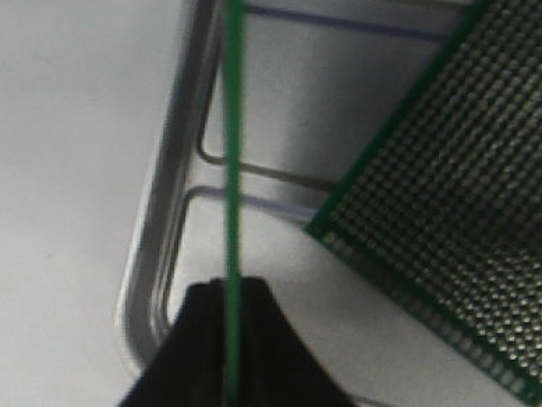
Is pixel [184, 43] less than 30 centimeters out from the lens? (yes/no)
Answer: Yes.
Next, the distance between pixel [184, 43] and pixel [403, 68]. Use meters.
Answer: My estimate is 0.051 meters.
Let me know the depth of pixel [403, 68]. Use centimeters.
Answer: About 15.2 centimeters from the camera.
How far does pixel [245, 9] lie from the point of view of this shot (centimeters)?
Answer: About 15.7 centimeters from the camera.
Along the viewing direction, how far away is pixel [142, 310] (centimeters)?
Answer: It's 16.6 centimeters away.
